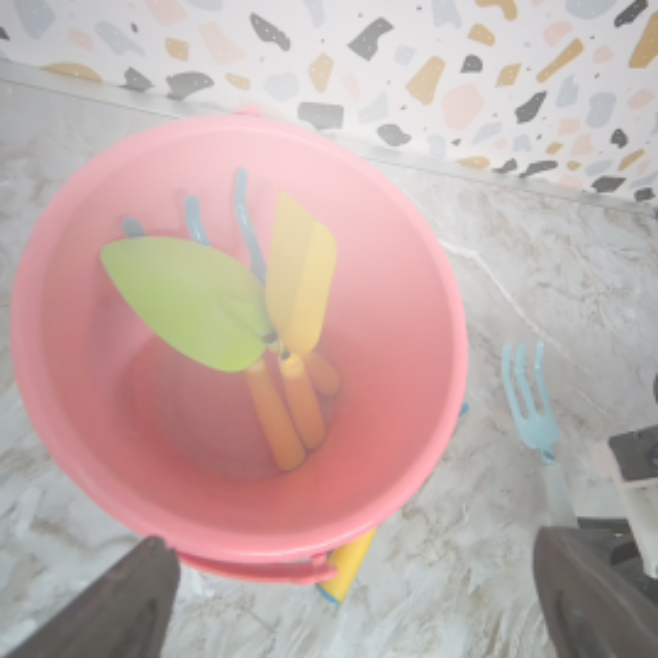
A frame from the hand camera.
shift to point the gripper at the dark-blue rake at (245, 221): Left 7.1cm, up 4.6cm.
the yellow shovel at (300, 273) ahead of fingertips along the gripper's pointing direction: 13.9cm.
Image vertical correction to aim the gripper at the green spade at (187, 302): Up.
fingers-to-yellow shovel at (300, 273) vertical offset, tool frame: Up 2.7cm.
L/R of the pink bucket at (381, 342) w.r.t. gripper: Right.
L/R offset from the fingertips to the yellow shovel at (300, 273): Left 3.1cm.
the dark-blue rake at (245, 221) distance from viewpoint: 23.8cm.
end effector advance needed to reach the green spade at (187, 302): 13.1cm.
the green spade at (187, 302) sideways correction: Left 9.3cm.
